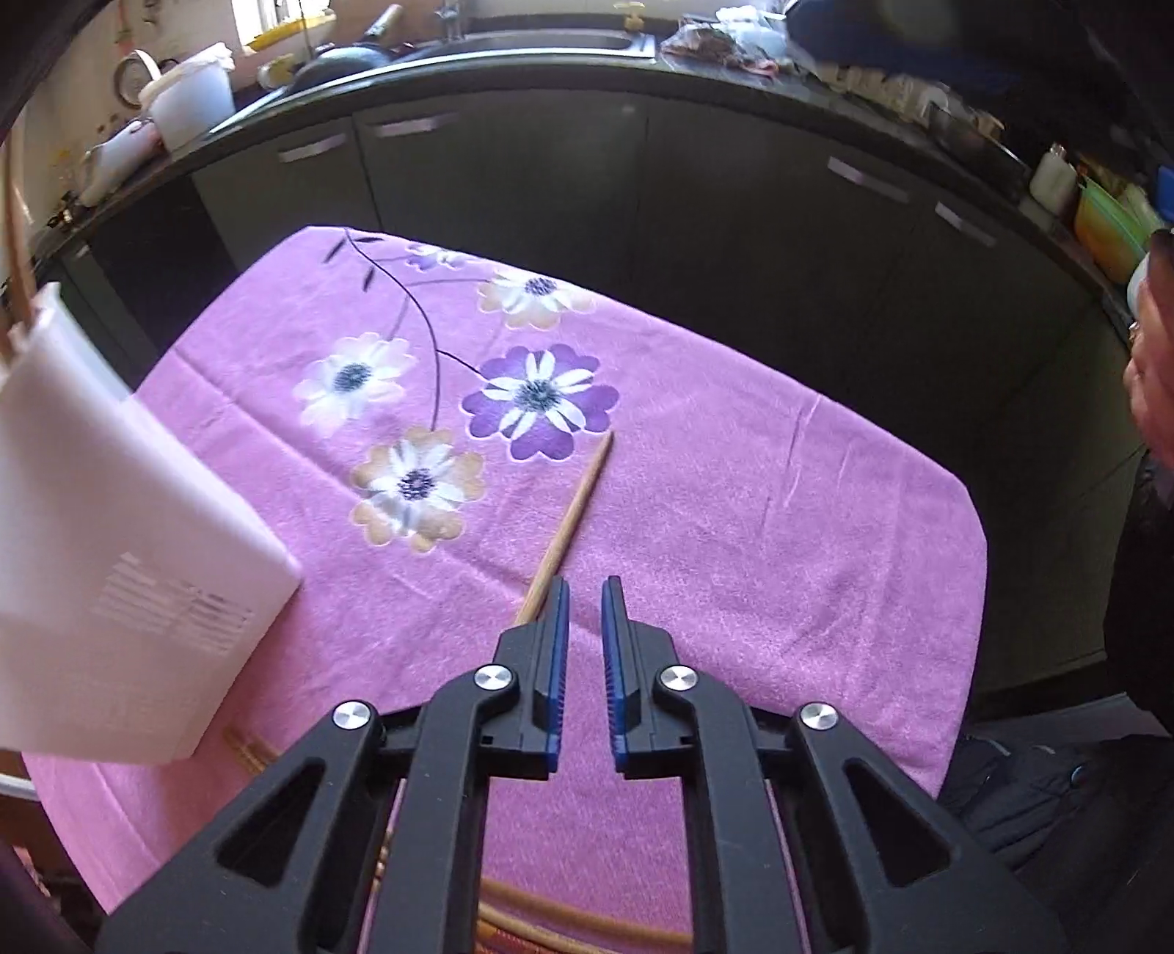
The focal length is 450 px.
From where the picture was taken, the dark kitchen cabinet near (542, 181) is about 512 millimetres away.
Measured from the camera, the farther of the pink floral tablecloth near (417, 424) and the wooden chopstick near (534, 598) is the pink floral tablecloth.
